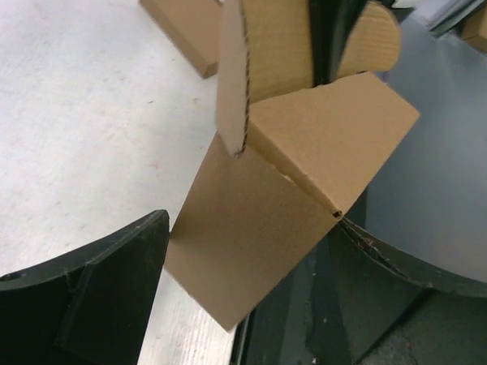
(1) What is the fingertip distance to the paper box seen at (x=296, y=151)?
Solution: 2.1 inches.
